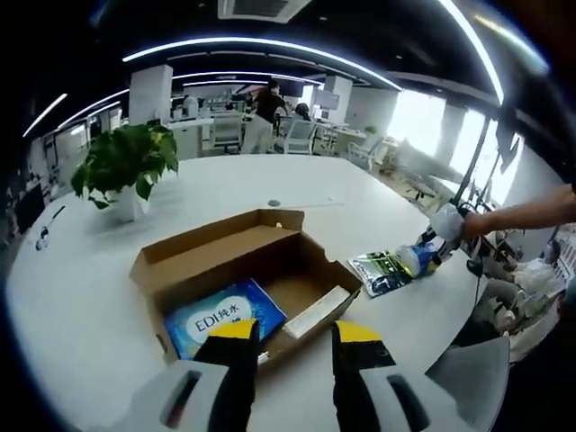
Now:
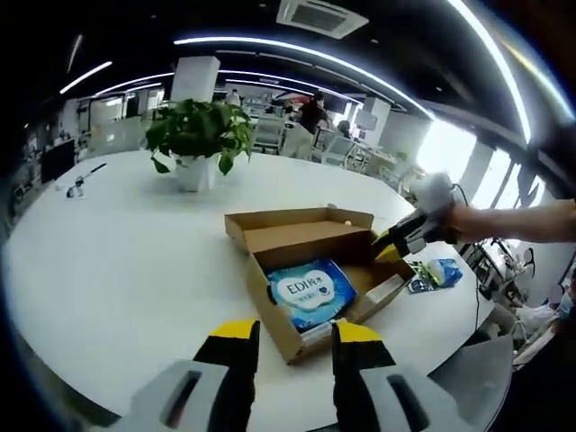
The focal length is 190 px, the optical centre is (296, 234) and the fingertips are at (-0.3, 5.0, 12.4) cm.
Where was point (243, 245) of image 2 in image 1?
[141, 287]
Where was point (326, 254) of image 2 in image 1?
[245, 274]
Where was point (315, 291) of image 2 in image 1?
[227, 325]
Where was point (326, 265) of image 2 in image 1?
[245, 288]
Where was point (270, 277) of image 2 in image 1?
[177, 315]
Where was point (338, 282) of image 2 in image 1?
[260, 306]
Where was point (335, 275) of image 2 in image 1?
[256, 299]
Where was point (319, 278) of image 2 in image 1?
[234, 307]
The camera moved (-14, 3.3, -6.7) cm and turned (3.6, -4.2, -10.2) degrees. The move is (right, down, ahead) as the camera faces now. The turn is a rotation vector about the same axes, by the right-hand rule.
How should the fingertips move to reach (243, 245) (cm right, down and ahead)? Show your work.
In image 1: (141, 287)
Lens distortion: too large to triangulate
Depth by eye ≈ 28.5 cm
Right of the camera ≈ -8.2 cm
Down from the camera ≈ 1.7 cm
Offset = (right, down, depth) - fingertips = (-8.2, 1.7, 28.5) - (-0.3, 5.0, 12.4) = (-7.9, -3.3, 16.1) cm
Between the fingers? no
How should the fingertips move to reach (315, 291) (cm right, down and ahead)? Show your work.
In image 1: (227, 325)
Lens distortion: too large to triangulate
Depth by eye ≈ 31.0 cm
Right of the camera ≈ 3.2 cm
Down from the camera ≈ 9.7 cm
Offset = (right, down, depth) - fingertips = (3.2, 9.7, 31.0) - (-0.3, 5.0, 12.4) = (3.5, 4.7, 18.6) cm
Between the fingers? no
